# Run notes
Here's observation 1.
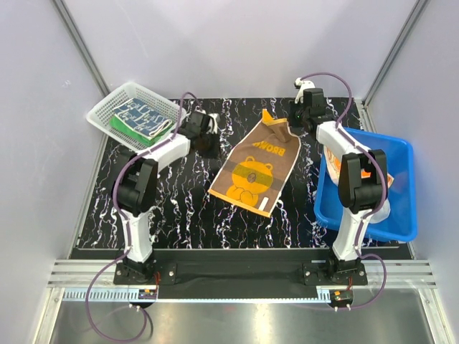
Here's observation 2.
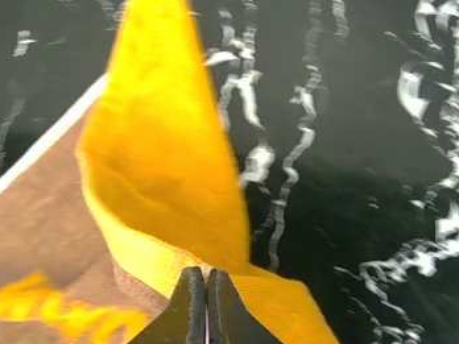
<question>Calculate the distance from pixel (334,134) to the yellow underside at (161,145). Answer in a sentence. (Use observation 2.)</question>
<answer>The distance from pixel (334,134) to the yellow underside at (161,145) is 3.7 inches.</answer>
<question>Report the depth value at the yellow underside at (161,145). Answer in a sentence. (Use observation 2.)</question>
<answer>By my estimate, the yellow underside at (161,145) is 11.0 inches from the camera.</answer>
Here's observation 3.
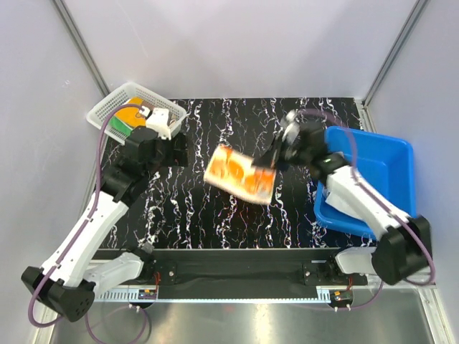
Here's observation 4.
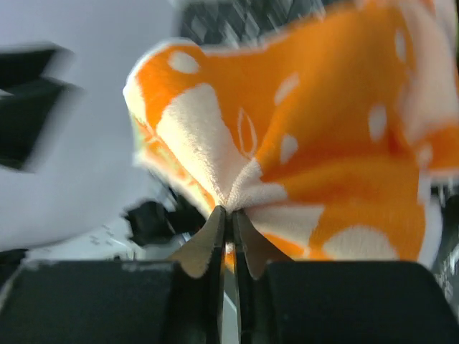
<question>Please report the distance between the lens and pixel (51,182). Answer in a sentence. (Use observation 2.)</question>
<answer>The range from the camera to pixel (51,182) is 11.4 inches.</answer>
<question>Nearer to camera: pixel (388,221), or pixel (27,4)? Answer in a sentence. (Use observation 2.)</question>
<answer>Of pixel (388,221) and pixel (27,4), nearest the camera position is pixel (388,221).</answer>
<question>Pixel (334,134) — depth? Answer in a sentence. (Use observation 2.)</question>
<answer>The camera sees pixel (334,134) at a depth of 11.1 inches.</answer>
